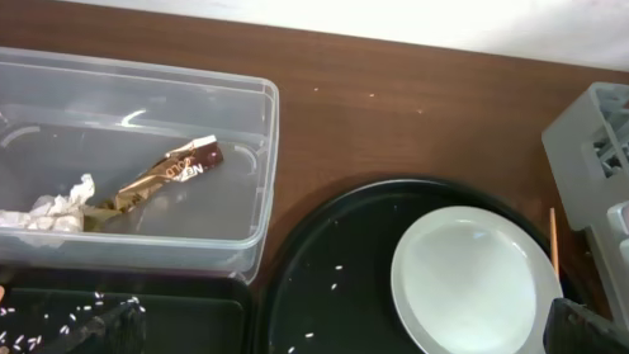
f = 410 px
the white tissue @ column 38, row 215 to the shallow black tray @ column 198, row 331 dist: 17.9 cm.
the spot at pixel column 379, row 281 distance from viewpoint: 43.2 cm.
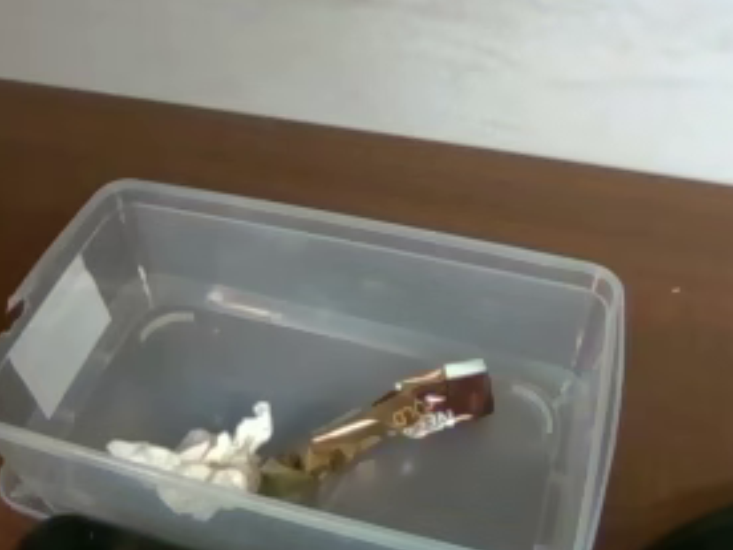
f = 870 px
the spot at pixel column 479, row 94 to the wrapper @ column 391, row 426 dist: 29.9 cm.
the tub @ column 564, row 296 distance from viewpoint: 48.4 cm.
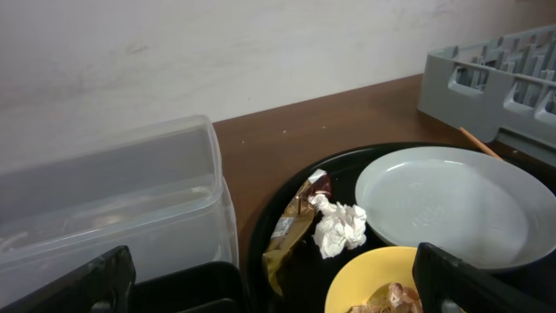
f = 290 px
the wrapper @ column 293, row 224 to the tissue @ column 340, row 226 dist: 5.2 cm.
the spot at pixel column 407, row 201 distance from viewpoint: 33.2 cm.
